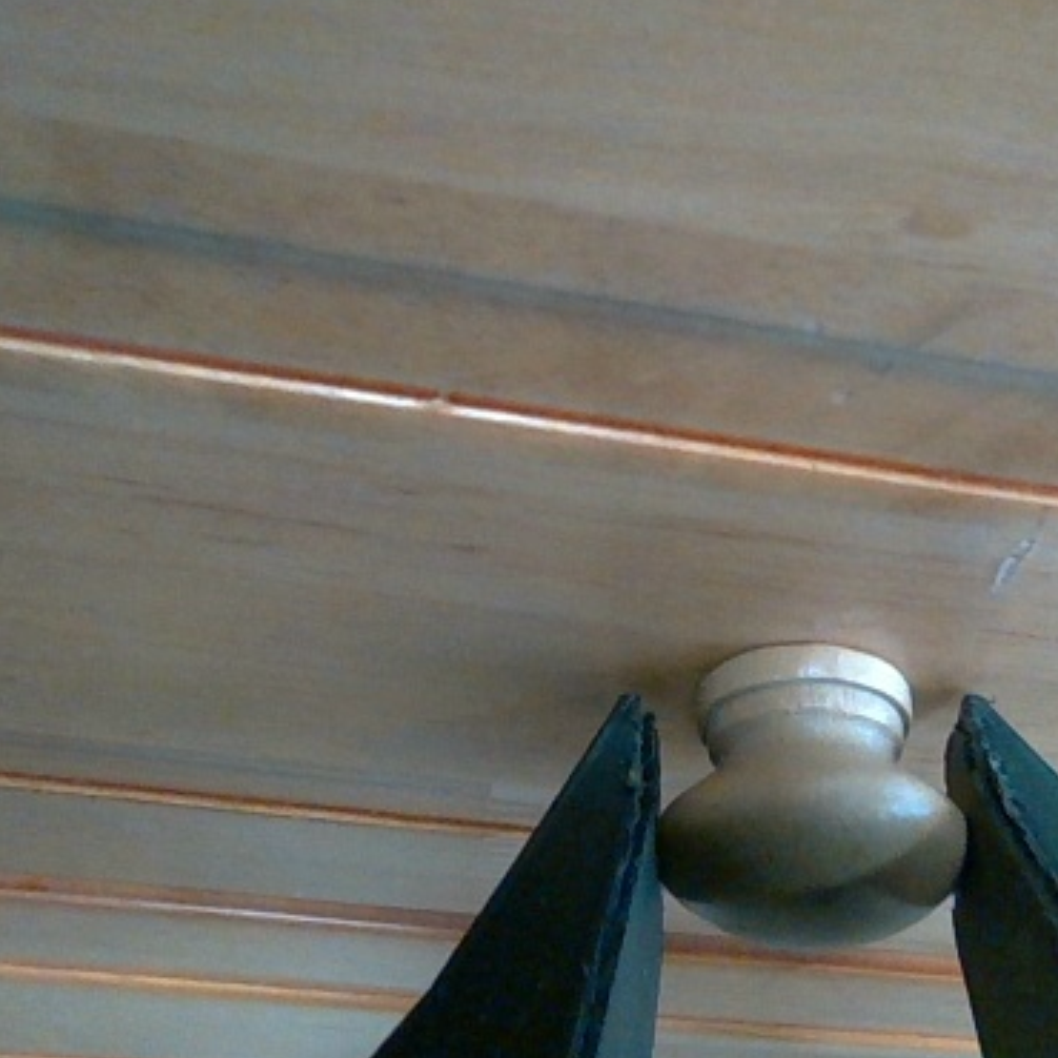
Any idea how wide the knob is? Report lengths in centimetres. Digits only. 2.1
